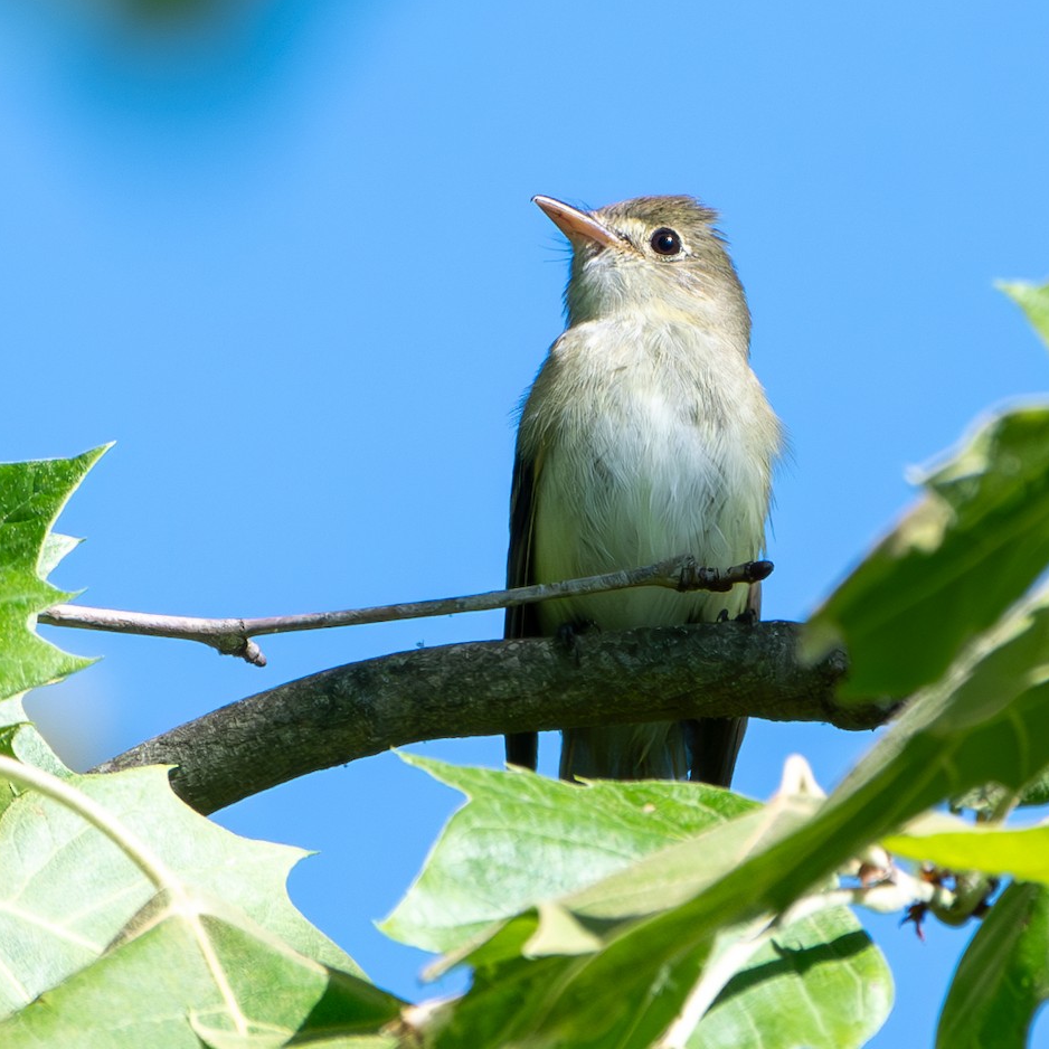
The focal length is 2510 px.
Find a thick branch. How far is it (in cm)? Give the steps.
Location: (494, 701)
Edge pixels: (97, 766), (843, 659)
Size in the image = sqrt((843 - 97)^2 + (766 - 659)^2) = 754 px
Physical size: about 16.7 cm
Depth = focal length * physical size / size in the image = 2510 * 16.7 / 754 = 55.6 cm
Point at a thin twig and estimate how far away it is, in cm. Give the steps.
Location: (244, 631)
Edge pixels: (45, 620), (769, 572)
Size in the image = sqrt((769 - 45)^2 + (620 - 572)^2) = 726 px
Physical size: about 14.5 cm
Depth = focal length * physical size / size in the image = 2510 * 14.5 / 726 = 50.1 cm
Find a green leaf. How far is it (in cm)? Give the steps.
Location: (537, 843)
Edge pixels: (379, 924), (747, 799)
Size in the image = sqrt((747 - 379)^2 + (924 - 799)^2) = 389 px
Physical size: about 6.4 cm
Depth = focal length * physical size / size in the image = 2510 * 6.4 / 389 = 41.3 cm
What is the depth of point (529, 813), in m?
0.418
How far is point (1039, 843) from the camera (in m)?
0.368
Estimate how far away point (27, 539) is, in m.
0.455
